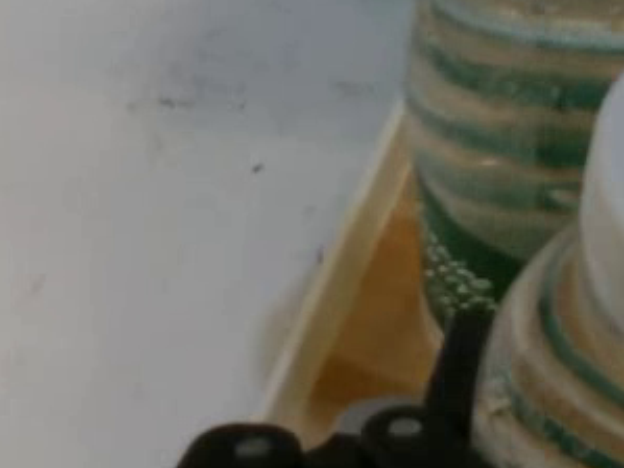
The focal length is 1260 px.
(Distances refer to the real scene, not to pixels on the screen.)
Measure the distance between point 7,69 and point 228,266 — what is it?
3.78 inches

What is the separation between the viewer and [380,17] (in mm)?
376

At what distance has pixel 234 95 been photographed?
1.211 ft

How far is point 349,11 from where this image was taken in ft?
1.241

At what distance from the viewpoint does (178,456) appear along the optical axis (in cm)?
32.2

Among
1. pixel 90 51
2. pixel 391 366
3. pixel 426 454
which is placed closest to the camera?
pixel 426 454

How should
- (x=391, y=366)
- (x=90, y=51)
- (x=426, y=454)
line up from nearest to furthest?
(x=426, y=454), (x=391, y=366), (x=90, y=51)

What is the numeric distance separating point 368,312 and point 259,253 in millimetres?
35

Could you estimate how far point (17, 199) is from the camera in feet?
1.182

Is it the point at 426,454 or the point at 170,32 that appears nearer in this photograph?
the point at 426,454

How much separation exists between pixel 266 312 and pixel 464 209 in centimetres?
12.1

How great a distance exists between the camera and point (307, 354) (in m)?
0.322

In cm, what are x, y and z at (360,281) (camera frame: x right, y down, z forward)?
(1.3, 1.2, 33.5)

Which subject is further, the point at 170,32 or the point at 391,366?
the point at 170,32

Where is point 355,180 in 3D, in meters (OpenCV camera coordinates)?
(0.012, -0.015, 0.352)

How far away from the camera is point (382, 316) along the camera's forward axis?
0.330m

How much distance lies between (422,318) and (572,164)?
13.1 cm

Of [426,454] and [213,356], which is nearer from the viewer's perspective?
[426,454]

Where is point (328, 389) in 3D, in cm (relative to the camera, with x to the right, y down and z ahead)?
(0.4, 3.9, 32.4)

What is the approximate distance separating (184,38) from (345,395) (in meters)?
0.124

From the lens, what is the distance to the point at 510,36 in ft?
0.610

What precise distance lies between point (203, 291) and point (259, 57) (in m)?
0.076

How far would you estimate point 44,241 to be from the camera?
0.354 m
